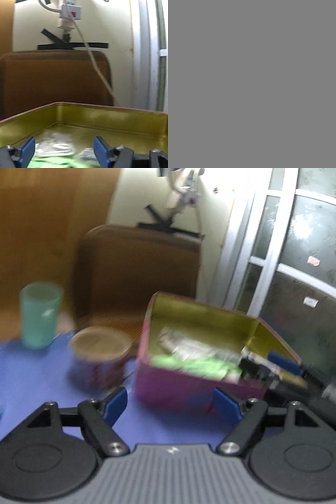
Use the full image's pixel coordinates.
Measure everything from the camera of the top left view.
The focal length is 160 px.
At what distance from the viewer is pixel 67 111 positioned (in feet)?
1.43

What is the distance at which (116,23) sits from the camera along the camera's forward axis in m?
0.54

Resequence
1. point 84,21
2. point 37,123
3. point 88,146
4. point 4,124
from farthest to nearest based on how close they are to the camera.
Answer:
point 84,21 > point 37,123 > point 88,146 > point 4,124

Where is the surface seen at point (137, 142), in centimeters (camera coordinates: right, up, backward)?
(12.4, -12.7, -34.2)

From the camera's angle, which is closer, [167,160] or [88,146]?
[167,160]

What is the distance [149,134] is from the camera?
1.200 feet

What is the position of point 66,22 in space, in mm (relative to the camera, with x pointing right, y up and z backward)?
(-46, 178, -458)

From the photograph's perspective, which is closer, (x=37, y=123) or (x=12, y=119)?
(x=12, y=119)

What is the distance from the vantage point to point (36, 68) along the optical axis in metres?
0.45

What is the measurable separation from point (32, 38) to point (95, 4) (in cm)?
24.0

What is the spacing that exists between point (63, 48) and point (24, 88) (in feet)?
0.55

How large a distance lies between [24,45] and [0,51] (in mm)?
74

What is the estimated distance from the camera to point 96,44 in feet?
1.72

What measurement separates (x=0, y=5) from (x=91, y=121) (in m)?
0.44

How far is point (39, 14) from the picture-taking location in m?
0.47

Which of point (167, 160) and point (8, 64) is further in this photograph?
point (8, 64)

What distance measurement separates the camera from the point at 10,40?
448 mm

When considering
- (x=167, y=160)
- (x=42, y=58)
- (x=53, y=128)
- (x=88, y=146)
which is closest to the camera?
(x=167, y=160)

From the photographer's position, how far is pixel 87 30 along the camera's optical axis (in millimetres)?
516

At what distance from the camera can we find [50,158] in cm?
22.0

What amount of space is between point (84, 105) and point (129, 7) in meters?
0.40

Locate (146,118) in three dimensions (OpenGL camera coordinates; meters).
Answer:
(0.150, -0.078, -0.366)

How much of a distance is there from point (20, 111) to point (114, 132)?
261mm
